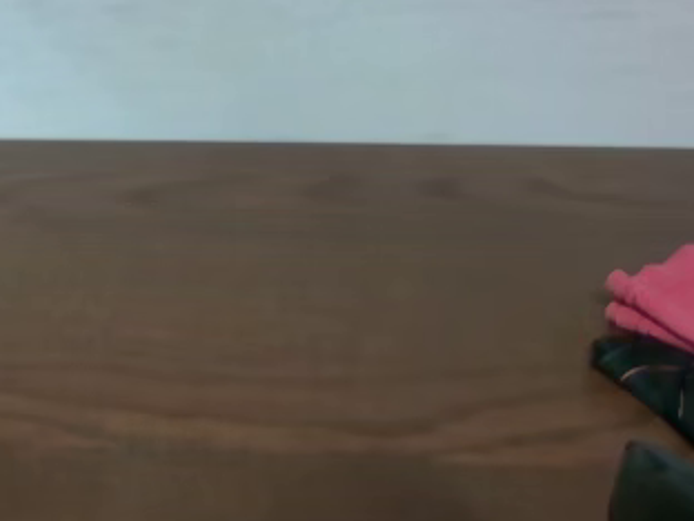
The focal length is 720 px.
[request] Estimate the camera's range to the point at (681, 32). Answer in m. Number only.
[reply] 0.574
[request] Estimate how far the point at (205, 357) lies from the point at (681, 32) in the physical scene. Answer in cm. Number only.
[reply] 44.2
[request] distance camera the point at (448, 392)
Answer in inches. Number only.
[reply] 14.3
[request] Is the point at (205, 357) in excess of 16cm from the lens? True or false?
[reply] True
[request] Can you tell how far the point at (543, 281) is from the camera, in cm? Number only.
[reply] 45.2
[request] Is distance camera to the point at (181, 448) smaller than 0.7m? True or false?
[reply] True
